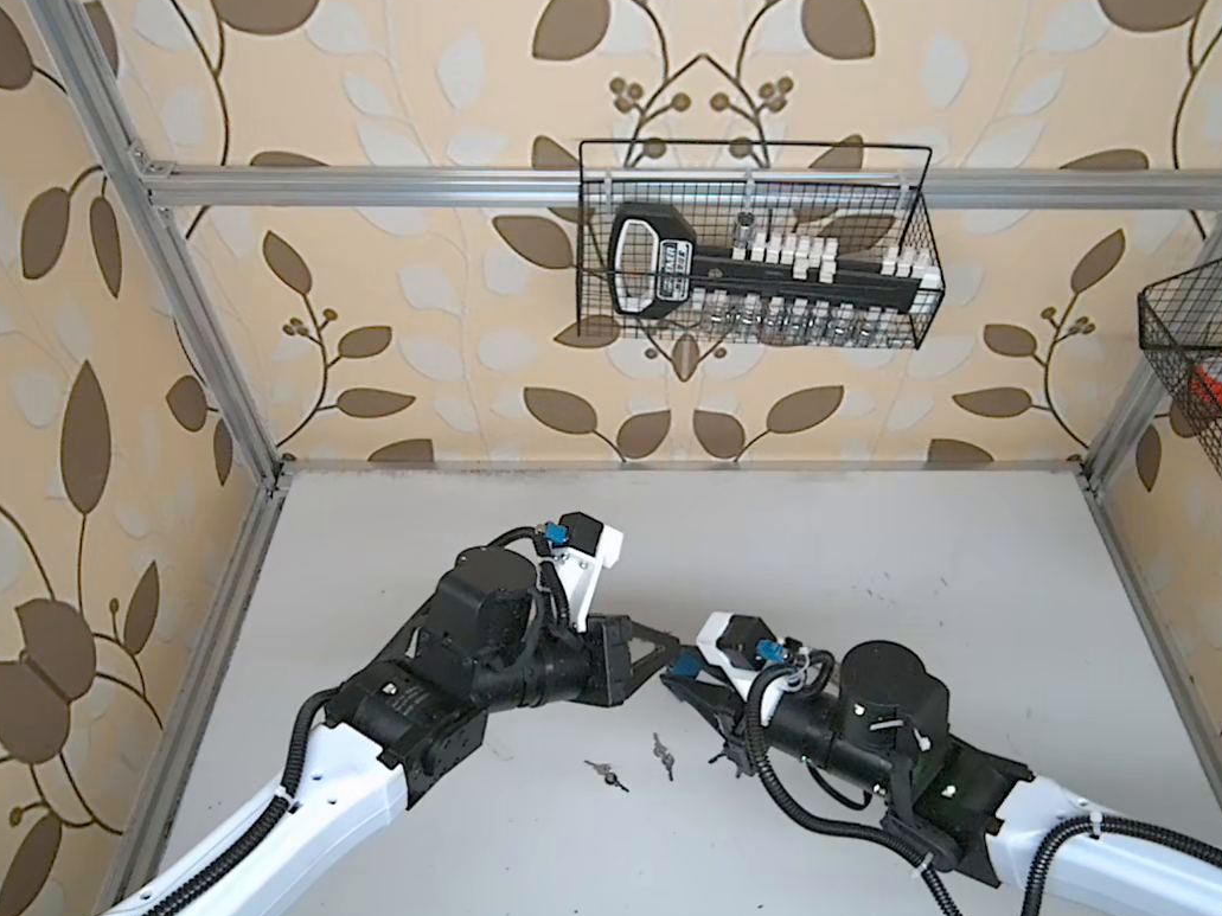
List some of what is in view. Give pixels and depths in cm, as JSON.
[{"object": "aluminium frame profile", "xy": [154, 193], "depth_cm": 93.9}]
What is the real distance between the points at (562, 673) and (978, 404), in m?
0.812
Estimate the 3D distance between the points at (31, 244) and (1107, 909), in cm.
100.0
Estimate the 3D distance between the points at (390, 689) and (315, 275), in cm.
67.6
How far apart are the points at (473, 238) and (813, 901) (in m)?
0.801
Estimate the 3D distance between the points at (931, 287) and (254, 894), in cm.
76.7
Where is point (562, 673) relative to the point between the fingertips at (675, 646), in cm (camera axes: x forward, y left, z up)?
-9.2, 8.7, -1.0
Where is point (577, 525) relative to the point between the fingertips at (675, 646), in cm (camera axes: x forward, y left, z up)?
-5.5, 7.8, 9.9
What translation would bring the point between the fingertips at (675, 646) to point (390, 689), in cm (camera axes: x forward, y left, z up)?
-17.1, 19.1, -0.9
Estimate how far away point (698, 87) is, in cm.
87.3
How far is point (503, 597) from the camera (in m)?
0.569
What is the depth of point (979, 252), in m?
1.025
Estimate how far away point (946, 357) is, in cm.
113.0
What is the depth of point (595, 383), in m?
1.156
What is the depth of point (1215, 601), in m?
1.016
